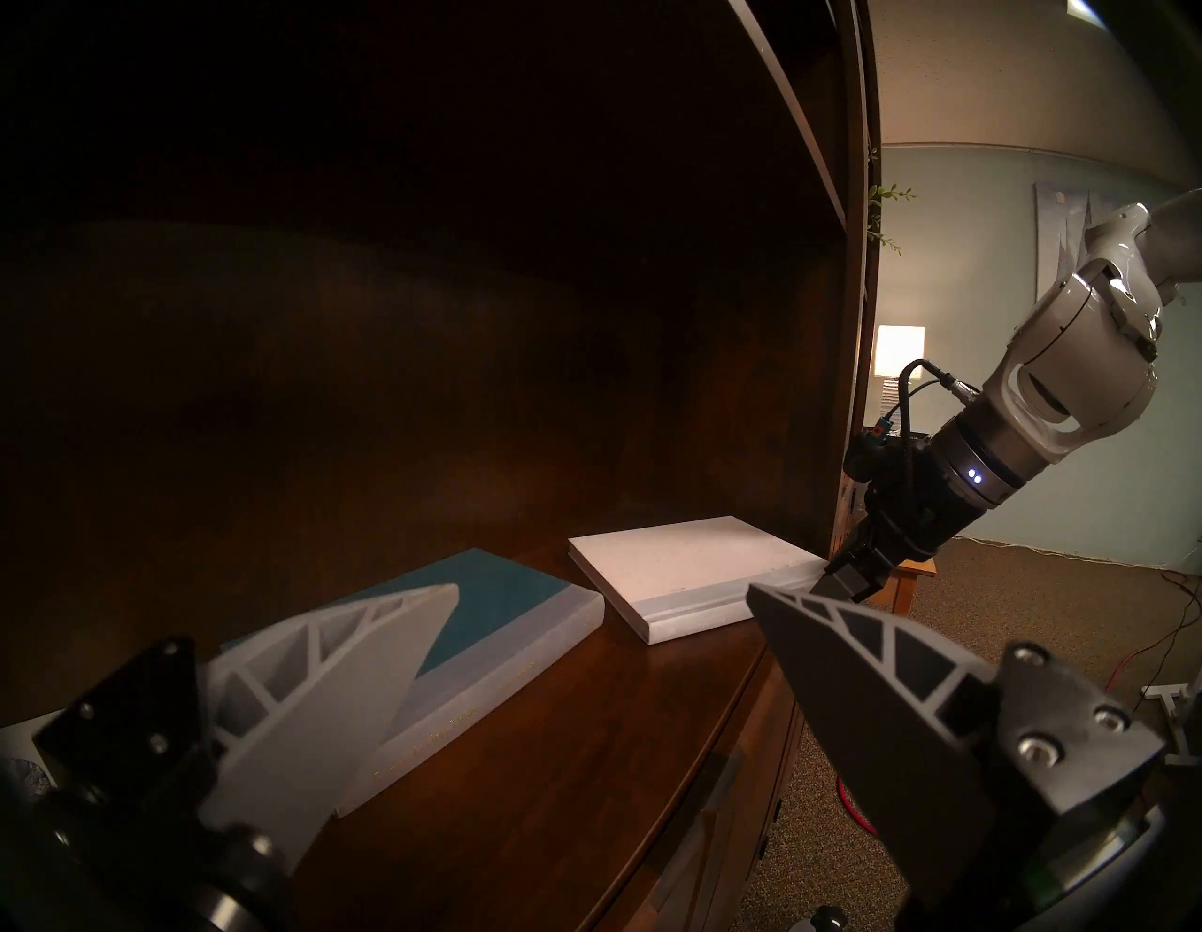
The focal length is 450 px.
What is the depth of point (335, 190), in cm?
29.6
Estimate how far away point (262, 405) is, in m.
0.284
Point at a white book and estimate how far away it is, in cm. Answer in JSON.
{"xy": [678, 580], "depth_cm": 43.3}
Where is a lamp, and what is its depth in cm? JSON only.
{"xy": [899, 344], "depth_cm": 239.8}
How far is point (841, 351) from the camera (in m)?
0.520
